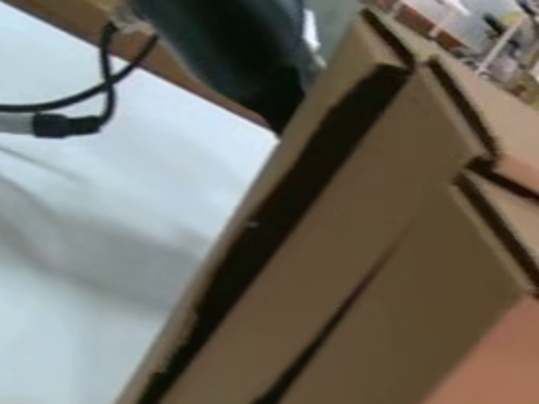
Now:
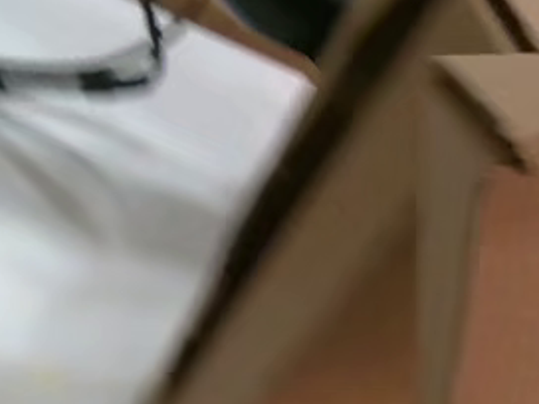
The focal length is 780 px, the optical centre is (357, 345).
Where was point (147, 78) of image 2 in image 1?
[99, 122]
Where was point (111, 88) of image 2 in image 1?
[63, 131]
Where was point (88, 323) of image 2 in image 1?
[41, 356]
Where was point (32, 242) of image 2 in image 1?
out of view
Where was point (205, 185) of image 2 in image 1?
[144, 220]
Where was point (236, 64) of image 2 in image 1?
[169, 101]
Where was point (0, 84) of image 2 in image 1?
out of view
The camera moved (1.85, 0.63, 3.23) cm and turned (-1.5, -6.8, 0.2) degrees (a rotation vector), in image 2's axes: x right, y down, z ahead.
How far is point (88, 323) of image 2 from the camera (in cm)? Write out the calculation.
In image 1: (41, 356)
Lens distortion: small
Corrected for the turn = (41, 356) rotated by (1.5, 6.8, -0.2) degrees = (144, 336)
Shift in x = 144 - 88 = 56 px
Pixels from centre = 144 - 357 = -213 px
Depth = (focal length * move right - pixels from centre * move ahead) / shift = (780 * 1.85 - (-213) * 3.23) / 56 = (1443 - (-687.99)) / 56 = 2130.99 / 56 = 38.1 cm
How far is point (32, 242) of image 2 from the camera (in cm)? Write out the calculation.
In image 1: out of view, so can't triangulate
Depth ~ 40.0 cm
